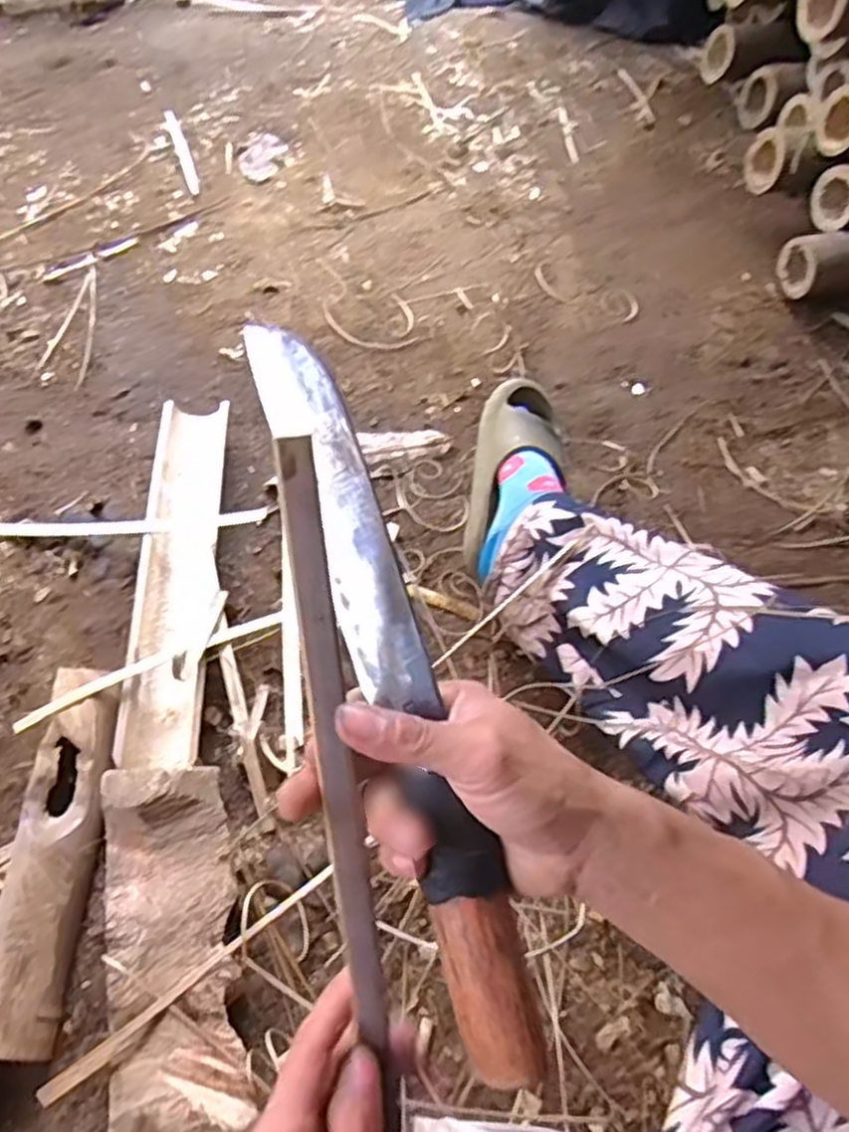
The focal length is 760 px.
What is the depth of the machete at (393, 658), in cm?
33.8
